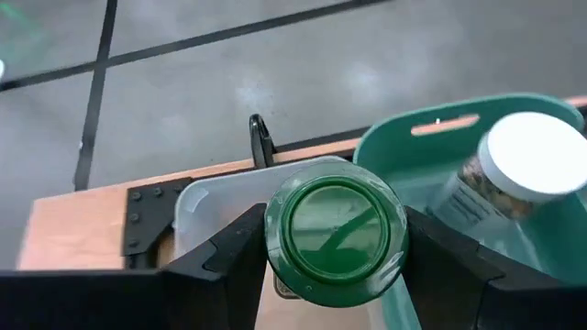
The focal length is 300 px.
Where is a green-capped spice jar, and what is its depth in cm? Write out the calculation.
Position in the image: (337, 223)
Edges: (330, 162), (342, 306)
Size in pixels = √((342 - 330)² + (306 - 162)²) = 144 px
True size ≈ 4.2 cm
Depth = focal length · true size / size in pixels = 300 · 4.2 / 144 = 8.8 cm
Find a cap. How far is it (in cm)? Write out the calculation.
Position in the image: (533, 147)
Edges: (532, 112), (532, 201)
Size in pixels = 201 - 112 = 89 px
True size ≈ 4.7 cm
Depth = focal length · true size / size in pixels = 300 · 4.7 / 89 = 15.8 cm
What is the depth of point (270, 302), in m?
0.24
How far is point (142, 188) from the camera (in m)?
0.27
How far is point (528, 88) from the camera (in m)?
1.22
